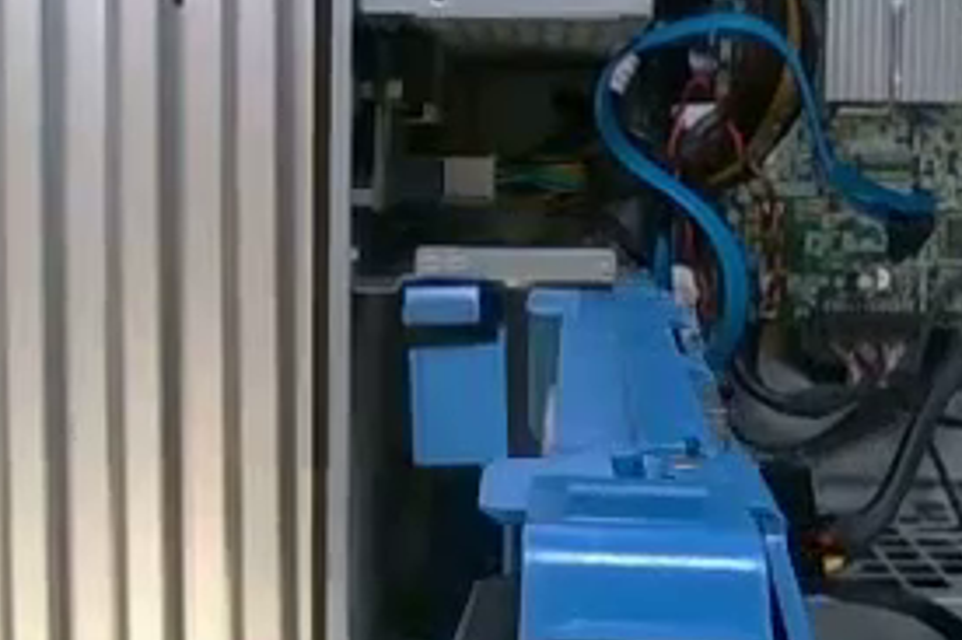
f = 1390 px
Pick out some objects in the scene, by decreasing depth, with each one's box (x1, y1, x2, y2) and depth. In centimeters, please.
1. black cable: [756, 381, 906, 455], 44.4 cm
2. black cable: [731, 343, 885, 420], 43.4 cm
3. blue cable: [595, 10, 934, 367], 33.5 cm

